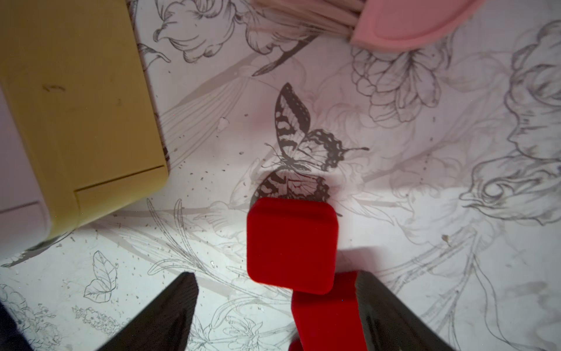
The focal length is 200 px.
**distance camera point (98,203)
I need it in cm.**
It's about 10.3 centimetres away.

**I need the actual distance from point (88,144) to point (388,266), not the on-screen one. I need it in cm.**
The distance is about 19.4 centimetres.

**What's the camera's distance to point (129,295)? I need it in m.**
0.197 metres, roughly.

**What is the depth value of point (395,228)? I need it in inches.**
5.2 inches.

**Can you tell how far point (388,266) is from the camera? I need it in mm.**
That's 139 millimetres.

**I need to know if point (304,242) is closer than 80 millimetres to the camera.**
no

